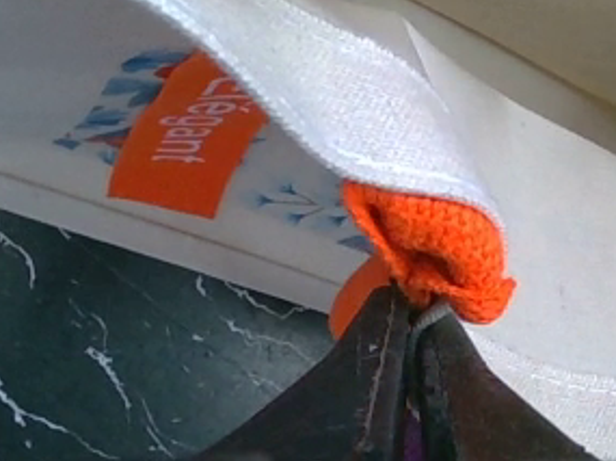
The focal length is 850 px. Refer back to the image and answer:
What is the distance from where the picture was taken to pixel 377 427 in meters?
0.088

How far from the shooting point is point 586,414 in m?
0.159

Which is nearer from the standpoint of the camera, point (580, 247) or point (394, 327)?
point (394, 327)

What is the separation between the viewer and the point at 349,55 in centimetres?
11.2

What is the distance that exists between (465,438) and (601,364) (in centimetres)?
9.3

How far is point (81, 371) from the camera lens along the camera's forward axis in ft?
1.078

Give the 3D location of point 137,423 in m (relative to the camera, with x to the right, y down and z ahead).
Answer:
(-0.063, 0.073, 0.335)

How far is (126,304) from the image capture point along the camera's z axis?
331 millimetres

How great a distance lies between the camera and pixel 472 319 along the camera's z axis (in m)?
0.126

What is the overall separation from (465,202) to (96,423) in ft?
0.841

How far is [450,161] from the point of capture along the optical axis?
0.109 m

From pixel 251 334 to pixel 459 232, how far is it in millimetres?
245

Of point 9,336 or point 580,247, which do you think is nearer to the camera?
point 580,247

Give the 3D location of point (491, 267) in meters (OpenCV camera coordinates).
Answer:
(0.025, 0.005, 0.112)

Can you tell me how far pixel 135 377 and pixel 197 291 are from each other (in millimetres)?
40

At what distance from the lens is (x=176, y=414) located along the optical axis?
339 millimetres

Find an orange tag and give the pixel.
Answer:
(186, 133)
